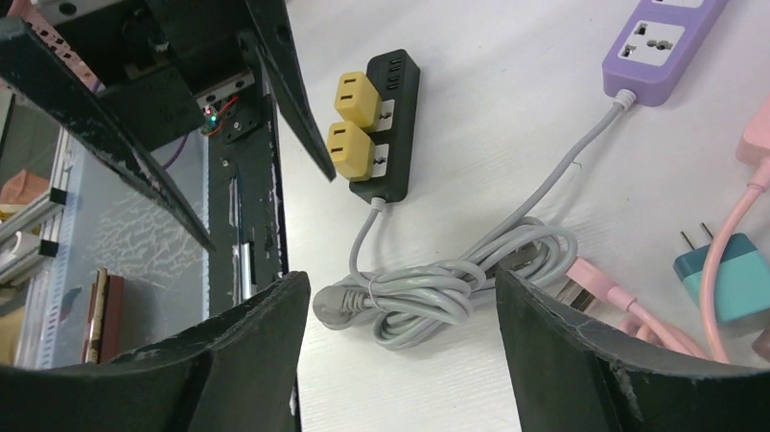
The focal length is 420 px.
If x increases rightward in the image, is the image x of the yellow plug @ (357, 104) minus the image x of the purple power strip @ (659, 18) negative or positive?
negative

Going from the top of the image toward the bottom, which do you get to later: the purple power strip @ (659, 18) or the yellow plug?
the yellow plug

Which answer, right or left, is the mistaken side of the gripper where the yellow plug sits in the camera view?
right

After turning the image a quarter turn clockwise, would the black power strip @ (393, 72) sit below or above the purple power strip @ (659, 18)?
above

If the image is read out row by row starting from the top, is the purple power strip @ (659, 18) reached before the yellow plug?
yes

